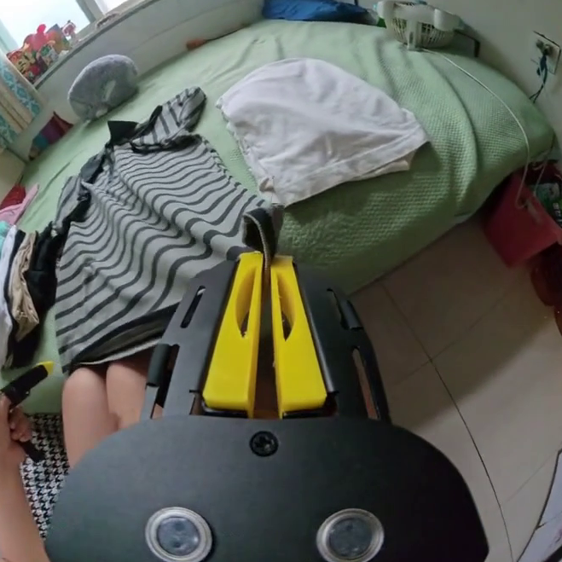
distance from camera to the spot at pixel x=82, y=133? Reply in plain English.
I'd say 850 mm.
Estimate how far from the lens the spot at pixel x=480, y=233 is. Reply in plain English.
I'd say 714 mm.
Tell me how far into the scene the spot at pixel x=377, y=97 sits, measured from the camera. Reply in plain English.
316 mm or so.
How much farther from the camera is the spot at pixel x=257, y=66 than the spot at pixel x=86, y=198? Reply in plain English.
My estimate is 74 mm.
